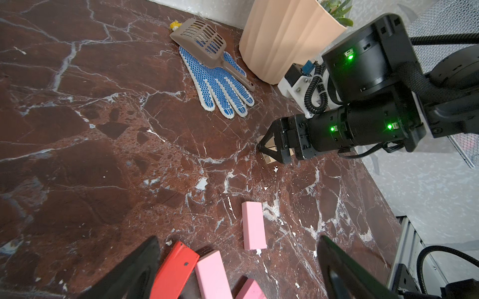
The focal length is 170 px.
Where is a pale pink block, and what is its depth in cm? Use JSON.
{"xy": [212, 277], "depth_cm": 18.8}
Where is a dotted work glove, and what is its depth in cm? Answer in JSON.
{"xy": [217, 85], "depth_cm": 33.3}
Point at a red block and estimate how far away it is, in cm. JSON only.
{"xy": [178, 265], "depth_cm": 17.7}
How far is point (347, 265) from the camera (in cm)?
7.0
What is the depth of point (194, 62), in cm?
32.2
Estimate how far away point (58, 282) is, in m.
0.142
